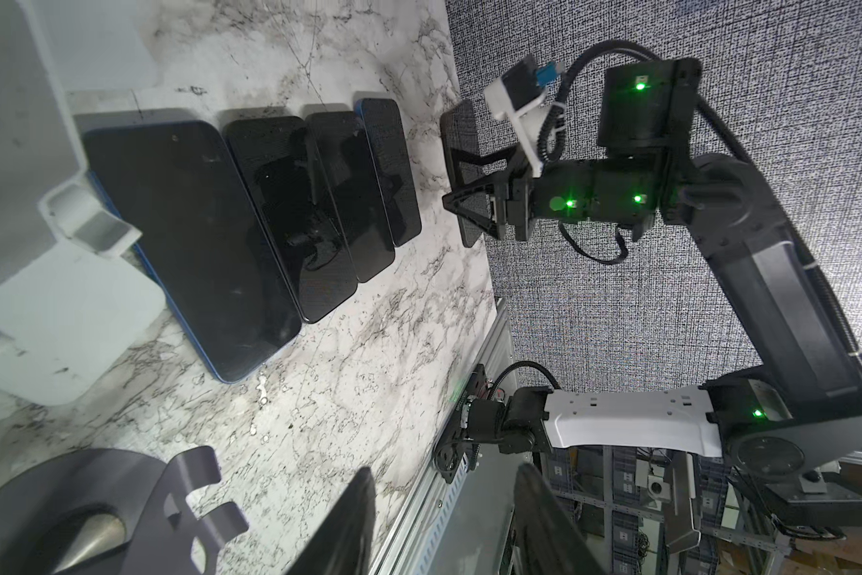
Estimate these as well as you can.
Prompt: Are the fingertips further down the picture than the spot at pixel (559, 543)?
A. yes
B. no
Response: B

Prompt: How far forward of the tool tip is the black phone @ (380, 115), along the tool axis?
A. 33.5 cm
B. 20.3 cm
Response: A

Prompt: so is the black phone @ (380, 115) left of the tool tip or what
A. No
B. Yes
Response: B

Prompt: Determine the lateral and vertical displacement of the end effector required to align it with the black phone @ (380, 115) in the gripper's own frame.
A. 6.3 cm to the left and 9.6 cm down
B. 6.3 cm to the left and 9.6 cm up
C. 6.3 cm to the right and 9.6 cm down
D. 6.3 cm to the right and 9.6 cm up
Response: B

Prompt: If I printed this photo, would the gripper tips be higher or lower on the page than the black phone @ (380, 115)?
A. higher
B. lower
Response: B

